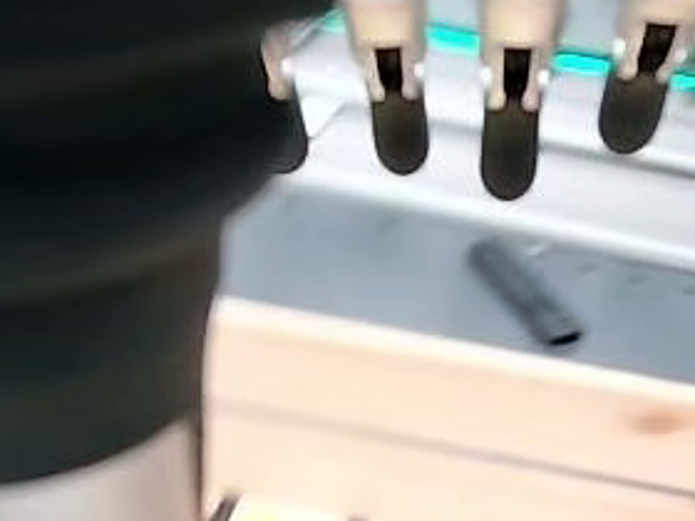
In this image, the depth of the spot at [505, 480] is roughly 339 mm.
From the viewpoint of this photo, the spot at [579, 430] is 323 mm away.
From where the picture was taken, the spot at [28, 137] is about 57 mm away.
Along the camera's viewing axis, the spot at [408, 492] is 349 mm out.
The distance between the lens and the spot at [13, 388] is 69 mm.
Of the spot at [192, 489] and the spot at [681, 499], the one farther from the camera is the spot at [681, 499].
